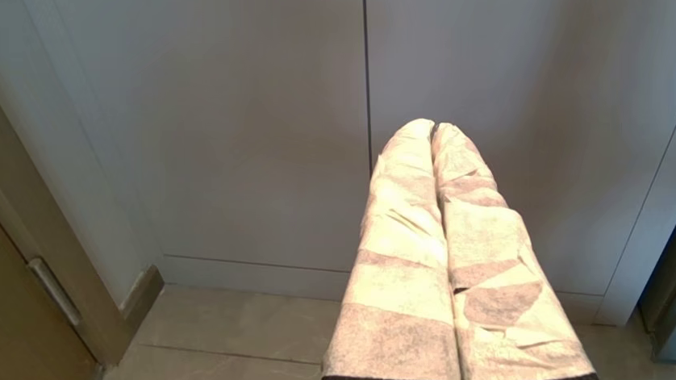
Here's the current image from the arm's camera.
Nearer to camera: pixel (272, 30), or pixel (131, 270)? Pixel (272, 30)
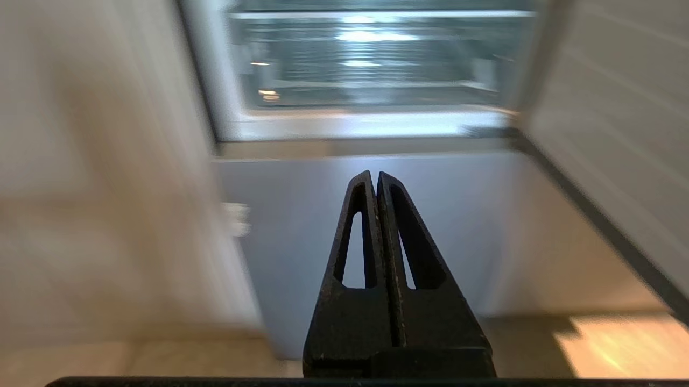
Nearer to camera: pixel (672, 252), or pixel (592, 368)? Pixel (672, 252)
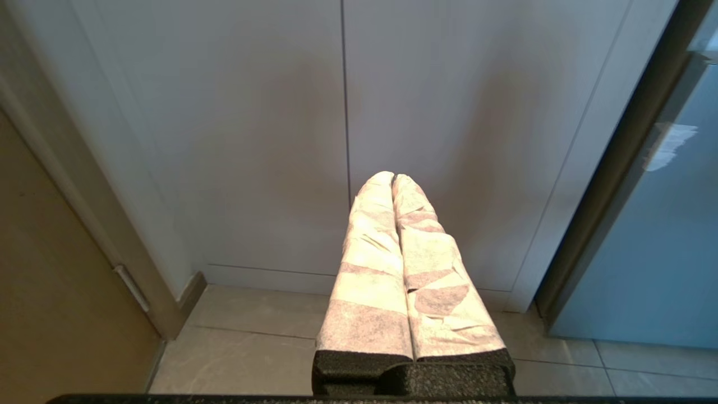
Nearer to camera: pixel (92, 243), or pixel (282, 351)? Pixel (92, 243)
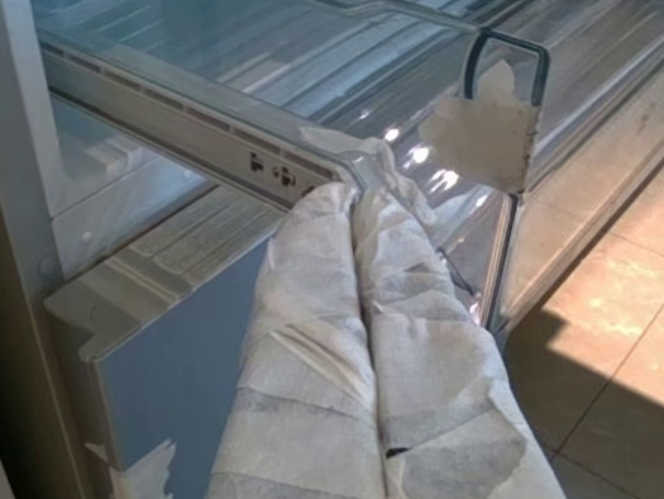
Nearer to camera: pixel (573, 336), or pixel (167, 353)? Pixel (167, 353)
